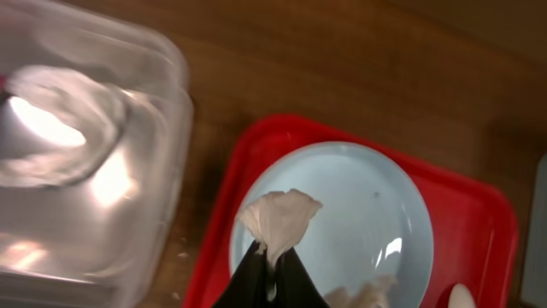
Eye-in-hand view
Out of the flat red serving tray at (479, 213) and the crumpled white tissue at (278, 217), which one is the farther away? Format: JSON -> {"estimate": "flat red serving tray"}
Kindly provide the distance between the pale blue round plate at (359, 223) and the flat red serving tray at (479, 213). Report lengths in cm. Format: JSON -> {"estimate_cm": 13.9}
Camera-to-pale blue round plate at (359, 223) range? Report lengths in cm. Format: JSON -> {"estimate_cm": 26.4}
